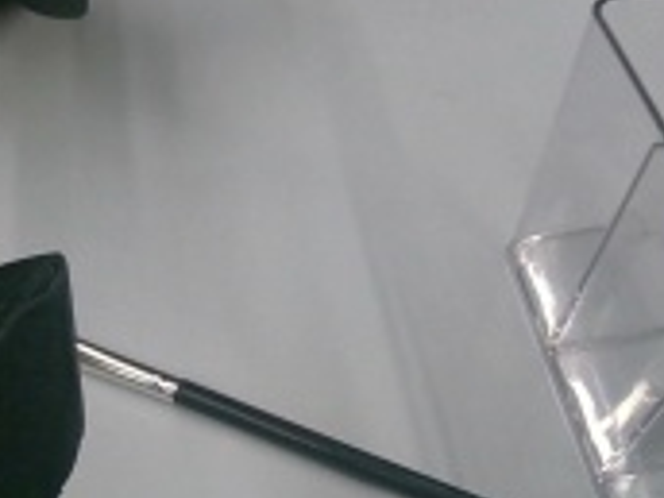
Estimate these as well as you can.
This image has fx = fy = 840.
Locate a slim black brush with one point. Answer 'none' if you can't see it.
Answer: (314, 442)
